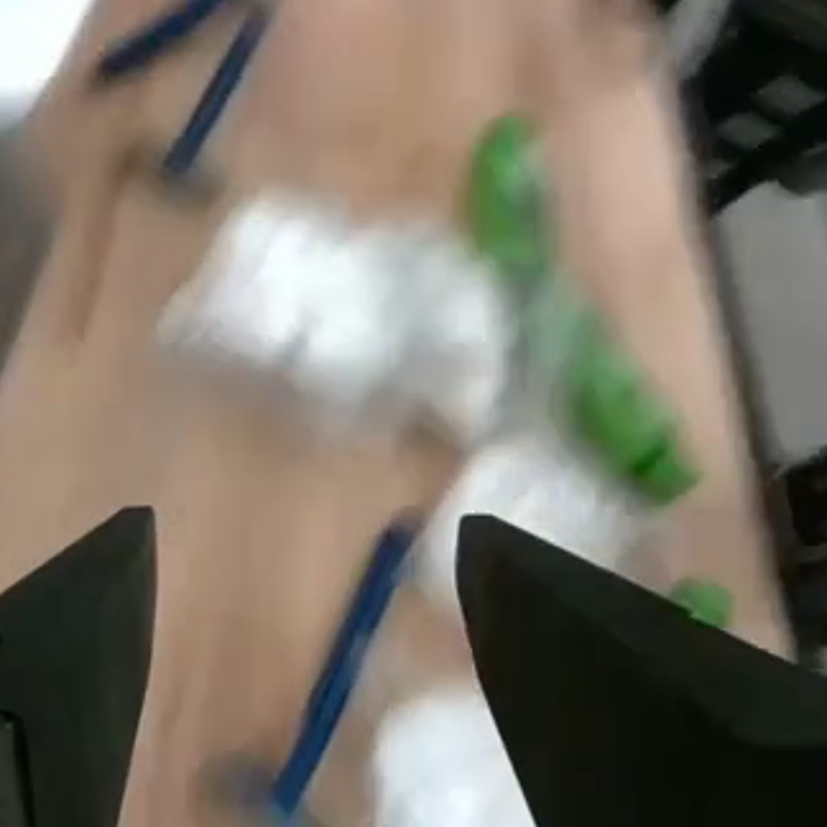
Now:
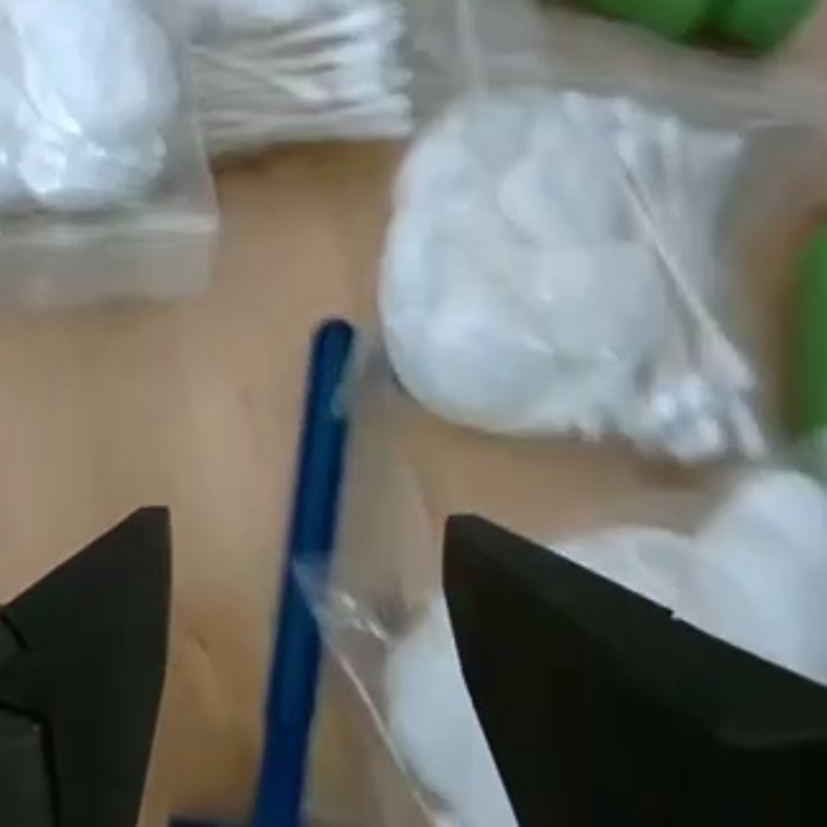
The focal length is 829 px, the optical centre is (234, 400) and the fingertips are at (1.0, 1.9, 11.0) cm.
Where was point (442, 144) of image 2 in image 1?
[499, 468]
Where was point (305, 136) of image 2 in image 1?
[429, 428]
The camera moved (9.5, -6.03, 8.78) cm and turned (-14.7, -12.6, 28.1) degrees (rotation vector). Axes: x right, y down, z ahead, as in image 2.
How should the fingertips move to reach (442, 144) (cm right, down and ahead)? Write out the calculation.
Match in image 1: (499, 468)
Lens distortion: small
Without the rotation = (499, 468) rotated by (14.7, 12.6, -28.1) degrees = (671, 56)
Shift in x = 671 - 442 = 229 px
Pixels from centre = 671 - 234 = 437 px
Depth = (focal length * move right - pixels from centre * move ahead) / shift = (829 * 9.5 - 437 * 8.78) / 229 = (7875.5 - 3836.86) / 229 = 4038.64 / 229 = 17.6 cm
Right of the camera = (x - centre x) * depth / focal length = (442 - 234) * 17.6 / 829 = 4.4 cm
Down from the camera = (y - centre y) * depth / focal length = (144 - 400) * 17.6 / 829 = -5.4 cm
Offset = (right, down, depth) - fingertips = (4.4, -5.4, 17.6) - (1.0, 1.9, 11.0) = (3.4, -7.3, 6.6) cm
Would the fingertips close on that exact spot? no
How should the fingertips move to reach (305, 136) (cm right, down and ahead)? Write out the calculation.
Match in image 1: (429, 428)
Lens distortion: small
Without the rotation = (429, 428) rotated by (14.7, 12.6, -28.1) degrees = (575, 57)
Shift in x = 575 - 305 = 270 px
Pixels from centre = 575 - 234 = 341 px
Depth = (focal length * move right - pixels from centre * move ahead) / shift = (829 * 9.5 - 341 * 8.78) / 270 = (7875.5 - 2993.98) / 270 = 4881.52 / 270 = 18.1 cm
Right of the camera = (x - centre x) * depth / focal length = (305 - 234) * 18.1 / 829 = 1.6 cm
Down from the camera = (y - centre y) * depth / focal length = (136 - 400) * 18.1 / 829 = -5.8 cm
Offset = (right, down, depth) - fingertips = (1.6, -5.8, 18.1) - (1.0, 1.9, 11.0) = (0.6, -7.7, 7.1) cm
Would the fingertips close on that exact spot? no
